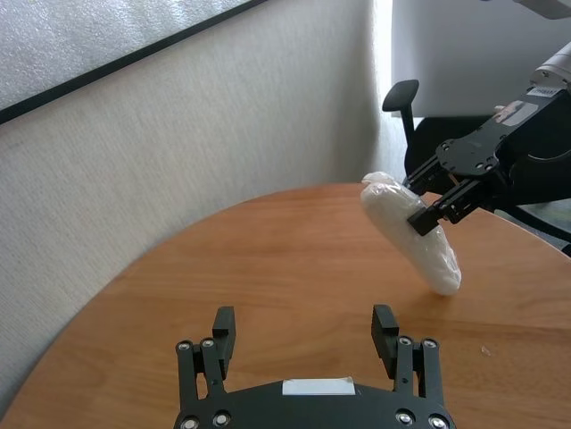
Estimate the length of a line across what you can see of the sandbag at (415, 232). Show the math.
True size ≈ 13.4 cm
Edge pixels: (365, 176), (460, 282)
Apparent size = sqrt((460 - 365)^2 + (282 - 176)^2) = 142 px
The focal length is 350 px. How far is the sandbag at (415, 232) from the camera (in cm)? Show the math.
Distance = focal length * true size / apparent size = 350 * 13.4 / 142 = 33.0 cm
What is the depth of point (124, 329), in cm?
41.5
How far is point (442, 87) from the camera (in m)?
1.126
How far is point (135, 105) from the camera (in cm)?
49.1
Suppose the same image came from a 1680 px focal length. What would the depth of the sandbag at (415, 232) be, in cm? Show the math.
Distance = focal length * true size / apparent size = 1680 * 13.4 / 142 = 158.5 cm
